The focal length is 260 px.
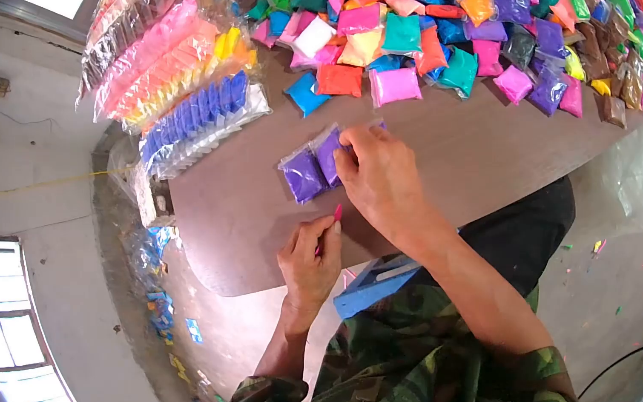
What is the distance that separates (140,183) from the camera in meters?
1.277

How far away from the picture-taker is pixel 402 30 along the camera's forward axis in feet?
0.883

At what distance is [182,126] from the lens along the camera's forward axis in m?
0.369

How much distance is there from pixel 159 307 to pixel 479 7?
2.128 metres

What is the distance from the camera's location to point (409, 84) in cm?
31.1

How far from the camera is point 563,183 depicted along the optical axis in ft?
0.850

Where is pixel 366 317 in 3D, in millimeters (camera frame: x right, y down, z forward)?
(72, 195, 401)

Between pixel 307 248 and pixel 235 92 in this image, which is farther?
pixel 235 92

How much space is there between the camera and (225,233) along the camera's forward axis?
17.98 inches

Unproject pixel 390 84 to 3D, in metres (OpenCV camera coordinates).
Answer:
(0.092, -0.157, 0.320)

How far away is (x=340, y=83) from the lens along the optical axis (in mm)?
347

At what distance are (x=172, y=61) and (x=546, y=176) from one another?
564 millimetres

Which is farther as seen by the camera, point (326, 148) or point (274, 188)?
point (274, 188)

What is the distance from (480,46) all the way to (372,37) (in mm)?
155

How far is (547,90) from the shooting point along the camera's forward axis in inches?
9.24

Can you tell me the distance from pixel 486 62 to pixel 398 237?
0.272 meters

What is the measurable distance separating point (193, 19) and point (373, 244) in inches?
15.97

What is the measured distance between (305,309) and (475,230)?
0.839ft

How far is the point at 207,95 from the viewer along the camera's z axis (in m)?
0.355

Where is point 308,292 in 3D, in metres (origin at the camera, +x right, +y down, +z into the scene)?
(-0.019, 0.119, 0.327)
